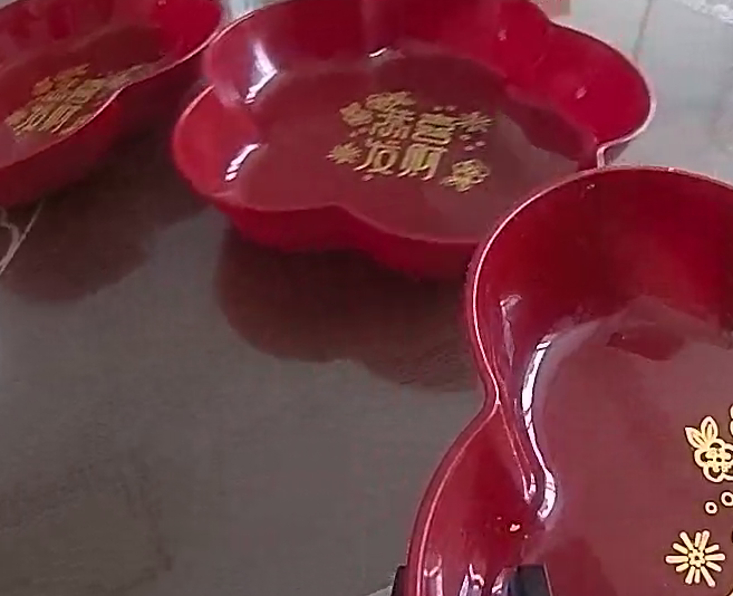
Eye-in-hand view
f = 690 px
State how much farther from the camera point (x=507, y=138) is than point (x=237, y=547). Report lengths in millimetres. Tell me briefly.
The gap is 94 millimeters.

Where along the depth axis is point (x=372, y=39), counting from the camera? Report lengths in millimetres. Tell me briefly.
Roughly 308 millimeters.

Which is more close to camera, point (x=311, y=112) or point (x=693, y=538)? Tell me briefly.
Going with point (x=693, y=538).

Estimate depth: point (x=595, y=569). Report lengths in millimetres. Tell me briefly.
Around 120 millimeters.

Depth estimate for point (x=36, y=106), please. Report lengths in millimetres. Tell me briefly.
Estimated at 320 millimeters.

